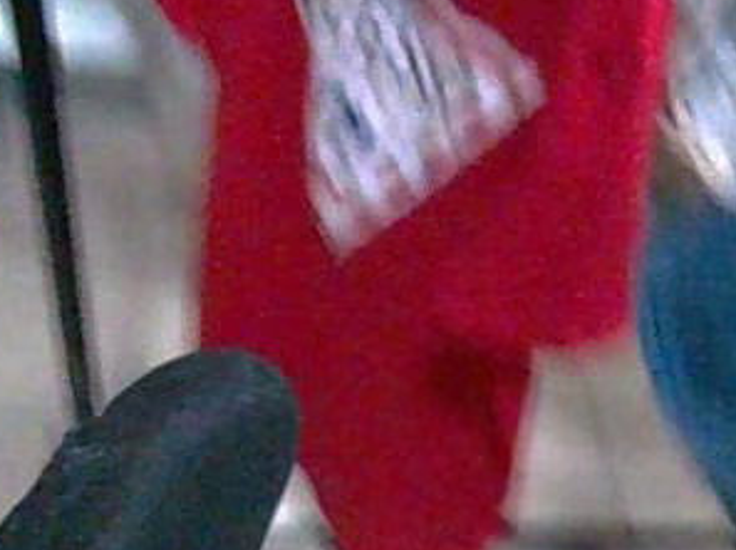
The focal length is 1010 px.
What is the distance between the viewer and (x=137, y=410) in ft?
0.28

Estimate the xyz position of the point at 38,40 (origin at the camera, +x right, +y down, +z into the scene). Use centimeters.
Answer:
(-17.2, -12.3, 57.4)

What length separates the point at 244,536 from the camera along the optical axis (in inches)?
3.42

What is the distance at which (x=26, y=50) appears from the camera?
0.58 meters

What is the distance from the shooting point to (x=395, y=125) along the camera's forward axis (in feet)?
1.77

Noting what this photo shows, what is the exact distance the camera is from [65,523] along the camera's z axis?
0.07m

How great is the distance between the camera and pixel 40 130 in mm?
603

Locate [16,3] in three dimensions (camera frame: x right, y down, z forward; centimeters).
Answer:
(-17.9, -14.0, 56.3)

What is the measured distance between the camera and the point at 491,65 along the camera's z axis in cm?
49.7

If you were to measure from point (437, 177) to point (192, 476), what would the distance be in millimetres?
465

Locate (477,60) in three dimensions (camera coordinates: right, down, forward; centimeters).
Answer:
(5.5, -10.5, 50.2)

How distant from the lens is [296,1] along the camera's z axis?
1.814ft

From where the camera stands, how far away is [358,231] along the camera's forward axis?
1.880 feet
